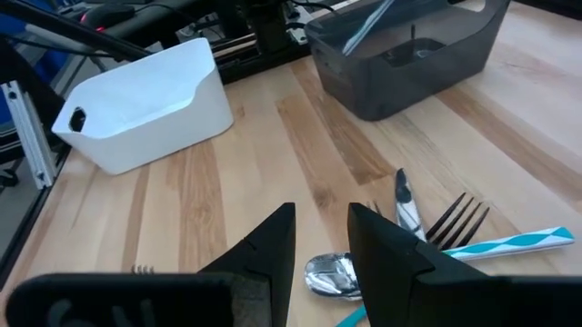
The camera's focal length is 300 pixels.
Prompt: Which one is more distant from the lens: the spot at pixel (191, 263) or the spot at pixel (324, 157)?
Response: The spot at pixel (324, 157), I'd say.

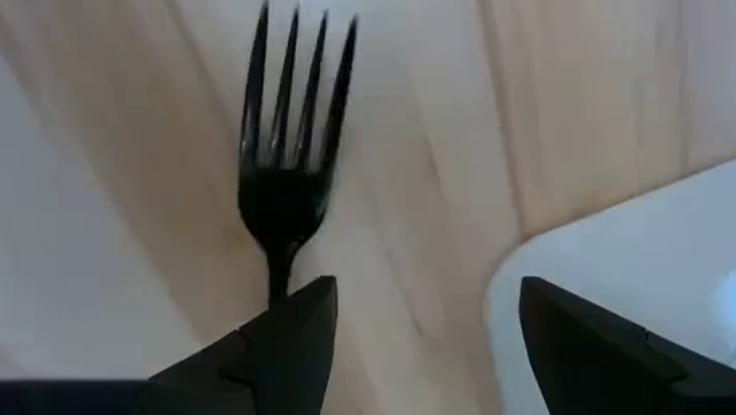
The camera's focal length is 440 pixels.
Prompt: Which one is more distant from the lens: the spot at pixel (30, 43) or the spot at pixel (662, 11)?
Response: The spot at pixel (662, 11), I'd say.

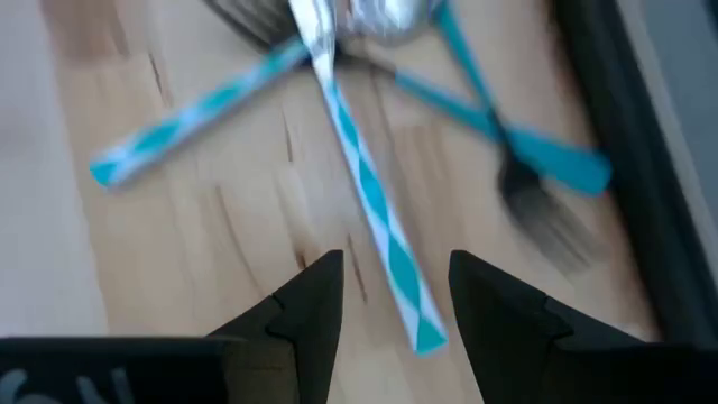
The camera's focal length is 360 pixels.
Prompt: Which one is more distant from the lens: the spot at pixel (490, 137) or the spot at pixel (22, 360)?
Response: The spot at pixel (490, 137), I'd say.

